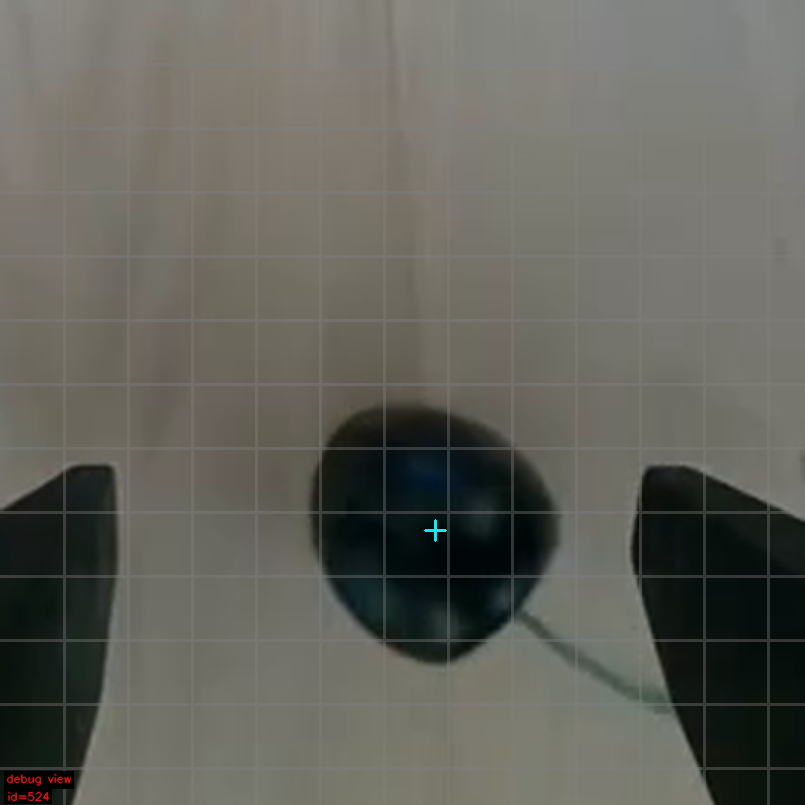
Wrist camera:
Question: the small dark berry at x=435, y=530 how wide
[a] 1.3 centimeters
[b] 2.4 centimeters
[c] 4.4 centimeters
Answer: b

